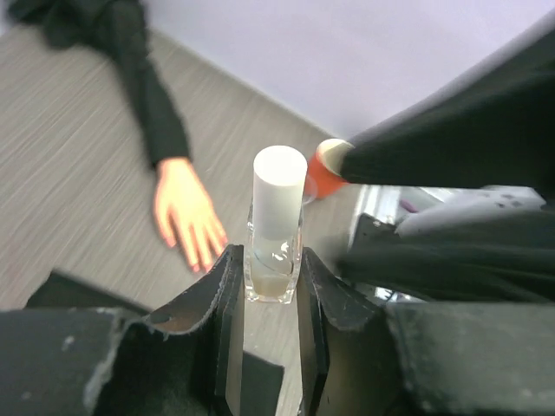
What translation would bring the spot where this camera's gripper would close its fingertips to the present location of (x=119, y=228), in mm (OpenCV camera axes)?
(-235, 10, 358)

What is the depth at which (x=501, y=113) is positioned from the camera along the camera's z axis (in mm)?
93

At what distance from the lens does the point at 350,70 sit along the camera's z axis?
675mm

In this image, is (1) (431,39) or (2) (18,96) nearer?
(2) (18,96)

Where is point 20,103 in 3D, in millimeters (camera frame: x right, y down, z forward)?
(-407, -168, 531)

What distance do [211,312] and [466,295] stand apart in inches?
2.93

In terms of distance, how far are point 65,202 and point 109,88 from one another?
232mm

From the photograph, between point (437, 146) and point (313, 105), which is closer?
point (437, 146)

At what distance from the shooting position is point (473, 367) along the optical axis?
3.0 cm

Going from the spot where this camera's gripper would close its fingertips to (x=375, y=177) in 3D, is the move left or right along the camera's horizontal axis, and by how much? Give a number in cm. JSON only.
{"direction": "right", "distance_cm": 3.8}

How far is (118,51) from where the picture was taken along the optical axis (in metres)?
0.59

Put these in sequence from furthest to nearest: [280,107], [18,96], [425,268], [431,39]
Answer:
[280,107], [431,39], [18,96], [425,268]

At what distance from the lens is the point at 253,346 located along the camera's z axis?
0.51m

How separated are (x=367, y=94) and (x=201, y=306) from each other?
2.327 feet

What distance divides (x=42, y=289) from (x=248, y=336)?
0.934ft

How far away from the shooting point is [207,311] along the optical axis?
0.08m

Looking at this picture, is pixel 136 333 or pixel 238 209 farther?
pixel 238 209

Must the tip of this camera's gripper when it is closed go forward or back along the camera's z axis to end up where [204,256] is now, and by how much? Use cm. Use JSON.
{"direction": "forward", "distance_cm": 37.0}

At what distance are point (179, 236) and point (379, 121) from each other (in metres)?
0.50

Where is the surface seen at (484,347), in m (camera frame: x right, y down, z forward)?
(0.019, 0.013, 0.031)

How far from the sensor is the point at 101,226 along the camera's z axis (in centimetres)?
49.9

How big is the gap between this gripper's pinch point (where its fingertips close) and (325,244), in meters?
0.50

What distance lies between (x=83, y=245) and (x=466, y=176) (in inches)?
19.74

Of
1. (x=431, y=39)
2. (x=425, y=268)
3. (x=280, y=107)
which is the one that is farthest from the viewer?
(x=280, y=107)

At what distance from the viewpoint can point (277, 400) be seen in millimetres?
482

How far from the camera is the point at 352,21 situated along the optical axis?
0.60m

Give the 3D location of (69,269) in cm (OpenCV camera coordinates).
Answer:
(-28.4, 8.1, 46.0)
